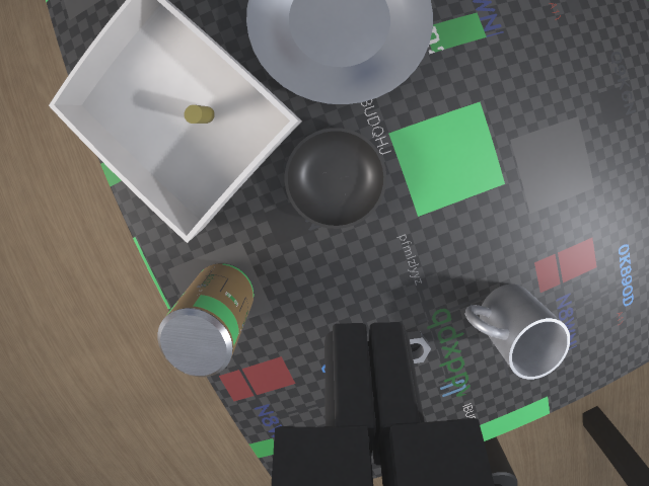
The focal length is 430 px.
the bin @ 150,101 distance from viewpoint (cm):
39
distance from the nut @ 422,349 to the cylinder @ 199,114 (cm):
34
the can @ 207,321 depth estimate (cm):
33
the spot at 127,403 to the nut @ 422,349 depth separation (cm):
109
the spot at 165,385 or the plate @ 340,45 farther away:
spot at 165,385
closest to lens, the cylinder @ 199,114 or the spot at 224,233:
cylinder @ 199,114
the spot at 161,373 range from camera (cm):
150
